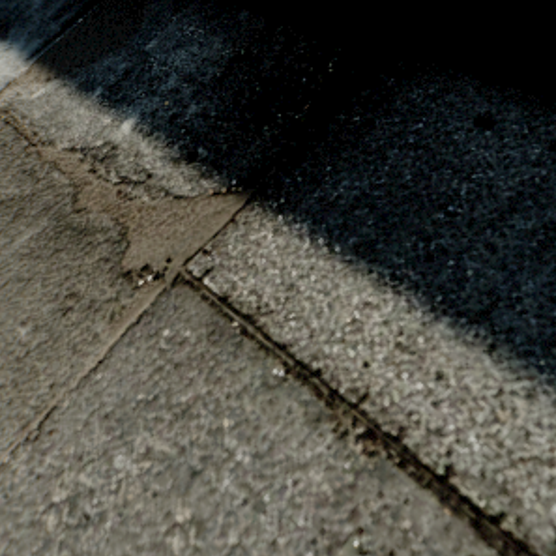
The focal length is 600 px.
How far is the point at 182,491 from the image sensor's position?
167 cm

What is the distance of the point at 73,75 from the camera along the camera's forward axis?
3.15m

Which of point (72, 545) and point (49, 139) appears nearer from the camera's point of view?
point (72, 545)

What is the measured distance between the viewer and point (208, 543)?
1.56 metres

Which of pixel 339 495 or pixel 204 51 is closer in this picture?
pixel 339 495

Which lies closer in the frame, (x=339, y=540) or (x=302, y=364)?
(x=339, y=540)

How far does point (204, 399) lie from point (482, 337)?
815mm

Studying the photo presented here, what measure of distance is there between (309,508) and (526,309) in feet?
2.47

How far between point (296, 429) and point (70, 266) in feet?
3.95

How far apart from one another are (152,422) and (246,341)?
363 mm

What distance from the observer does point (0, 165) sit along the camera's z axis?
2.96m

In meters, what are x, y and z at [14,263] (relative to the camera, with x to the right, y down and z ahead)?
(-1.05, -0.06, 2.51)

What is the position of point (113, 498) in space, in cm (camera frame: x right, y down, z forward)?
(-46, 62, 175)

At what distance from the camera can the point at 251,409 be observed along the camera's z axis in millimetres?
1709

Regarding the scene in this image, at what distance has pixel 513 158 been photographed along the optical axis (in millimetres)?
1784

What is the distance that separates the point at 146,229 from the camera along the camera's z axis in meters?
2.29

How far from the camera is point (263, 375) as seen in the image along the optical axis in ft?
5.75

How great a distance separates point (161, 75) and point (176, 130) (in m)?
0.43

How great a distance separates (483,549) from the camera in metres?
1.29

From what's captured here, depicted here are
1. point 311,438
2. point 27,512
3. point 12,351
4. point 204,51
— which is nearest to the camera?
point 311,438

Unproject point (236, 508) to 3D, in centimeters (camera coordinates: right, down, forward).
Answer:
(-10, 60, 158)

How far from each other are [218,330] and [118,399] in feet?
1.23

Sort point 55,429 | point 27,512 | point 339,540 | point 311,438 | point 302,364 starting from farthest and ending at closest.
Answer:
point 55,429
point 27,512
point 302,364
point 311,438
point 339,540
